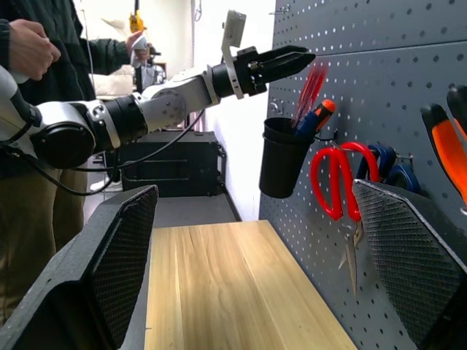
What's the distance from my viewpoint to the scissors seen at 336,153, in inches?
12.4 inches
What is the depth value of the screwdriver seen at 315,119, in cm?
39.3 centimeters
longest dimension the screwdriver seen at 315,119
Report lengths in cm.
6.8 centimeters
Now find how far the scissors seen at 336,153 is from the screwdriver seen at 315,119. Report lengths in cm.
9.3 centimeters
